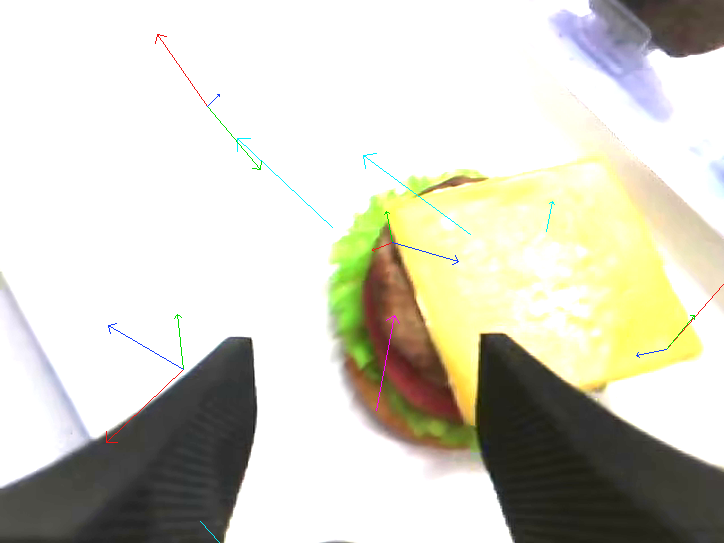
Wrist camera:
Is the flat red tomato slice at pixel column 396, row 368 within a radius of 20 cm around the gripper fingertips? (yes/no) yes
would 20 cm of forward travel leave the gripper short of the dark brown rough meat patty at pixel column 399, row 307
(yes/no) no
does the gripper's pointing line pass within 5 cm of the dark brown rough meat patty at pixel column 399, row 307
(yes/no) yes
